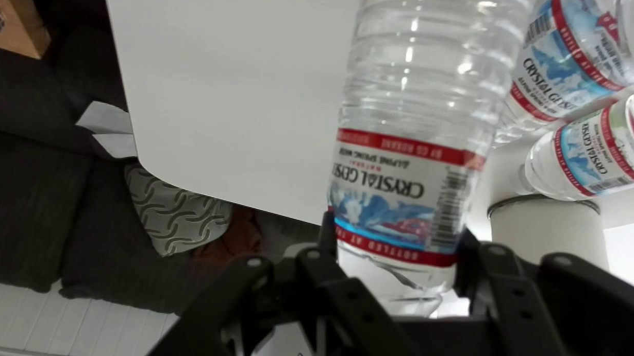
Camera-to-patterned cushion near [179, 210] range?
(A) 82.6 inches
(B) 54.1 inches
Answer:
B
7 inches: is the spot at [209, 302] farther than that from the camera?
(A) No
(B) Yes
Answer:
A
camera to the spot at [117, 131] distance pls
(A) 51.1 inches
(B) 105.0 inches
(C) 12.1 inches
(D) 24.9 inches
Answer:
A
please estimate depth for the spot at [276, 304]
(A) 22.1 inches
(B) 7.6 inches
(C) 4.4 inches
(D) 12.9 inches
Answer:
C
